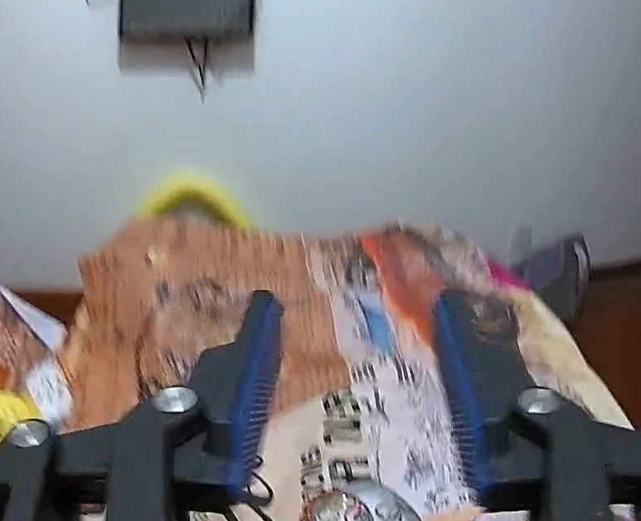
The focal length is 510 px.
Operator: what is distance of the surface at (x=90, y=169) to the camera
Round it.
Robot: 1.4 m
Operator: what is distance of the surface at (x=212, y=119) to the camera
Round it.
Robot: 1.5 m
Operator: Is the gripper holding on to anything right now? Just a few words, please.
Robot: No, its jaws are open and empty.
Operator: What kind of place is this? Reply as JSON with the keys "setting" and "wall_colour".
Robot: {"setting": "indoor room", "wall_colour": "pale grey-white"}
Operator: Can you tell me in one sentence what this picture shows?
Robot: Two black gripper jaws with blue ridged inner pads are open in front of a colourful printed cloth with lettering and sketches, with a yellow curved object and a plain pale wall behind it.
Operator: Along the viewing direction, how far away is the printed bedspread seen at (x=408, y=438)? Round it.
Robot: 0.5 m
